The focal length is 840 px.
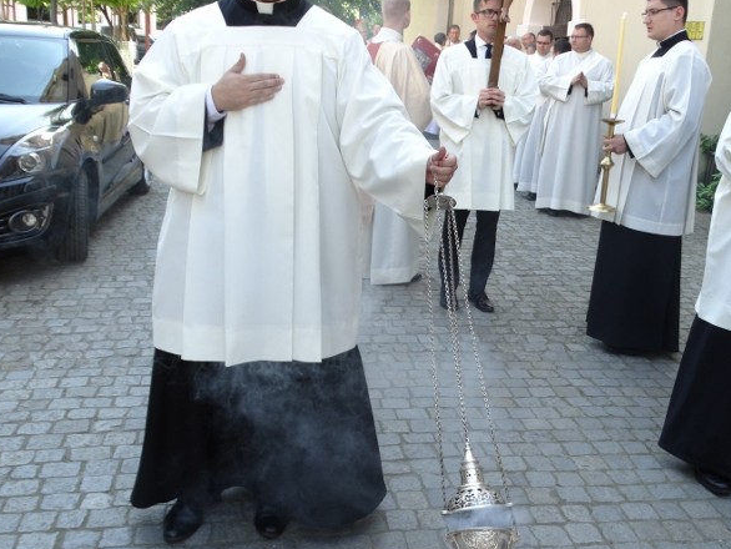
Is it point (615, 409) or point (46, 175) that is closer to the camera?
point (615, 409)

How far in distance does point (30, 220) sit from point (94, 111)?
4.87 feet

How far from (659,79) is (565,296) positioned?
207 centimetres

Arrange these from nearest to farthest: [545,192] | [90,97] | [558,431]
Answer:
[558,431]
[90,97]
[545,192]

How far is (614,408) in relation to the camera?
14.4 feet

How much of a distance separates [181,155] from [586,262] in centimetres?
538

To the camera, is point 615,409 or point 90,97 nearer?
point 615,409

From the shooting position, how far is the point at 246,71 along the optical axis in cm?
270

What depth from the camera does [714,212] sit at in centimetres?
365

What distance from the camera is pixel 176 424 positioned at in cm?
304

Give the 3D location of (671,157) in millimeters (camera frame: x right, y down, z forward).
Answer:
(1773, -675, 4753)

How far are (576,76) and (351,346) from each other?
5.54 metres

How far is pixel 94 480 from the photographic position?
11.4 ft

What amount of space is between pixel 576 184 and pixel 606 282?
445 centimetres

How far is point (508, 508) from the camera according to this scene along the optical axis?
92.2 inches

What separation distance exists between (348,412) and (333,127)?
1.02m

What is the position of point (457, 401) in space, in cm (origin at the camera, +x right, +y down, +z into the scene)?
(47, 65, 434)

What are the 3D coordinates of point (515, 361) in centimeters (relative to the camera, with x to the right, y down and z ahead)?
(90, 52, 498)

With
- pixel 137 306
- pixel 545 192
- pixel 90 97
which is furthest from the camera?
pixel 545 192

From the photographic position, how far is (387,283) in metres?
6.37

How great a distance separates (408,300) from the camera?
20.0ft

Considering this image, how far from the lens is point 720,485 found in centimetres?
356

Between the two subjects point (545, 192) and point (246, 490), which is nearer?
point (246, 490)
